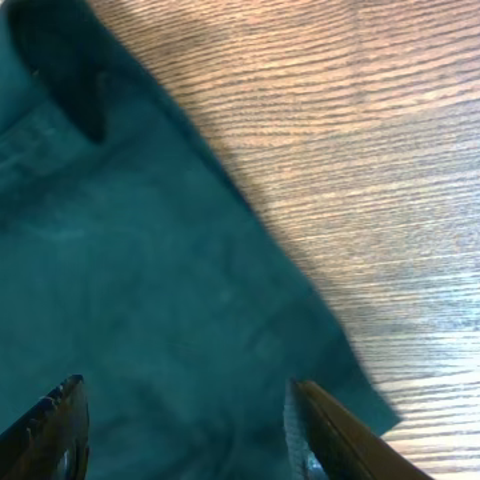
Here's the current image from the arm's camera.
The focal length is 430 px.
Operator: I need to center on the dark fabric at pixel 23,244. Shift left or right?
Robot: left
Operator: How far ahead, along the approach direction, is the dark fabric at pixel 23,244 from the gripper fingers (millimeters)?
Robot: 127 mm
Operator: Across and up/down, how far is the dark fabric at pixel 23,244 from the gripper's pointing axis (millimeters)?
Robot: left: 89 mm and down: 23 mm
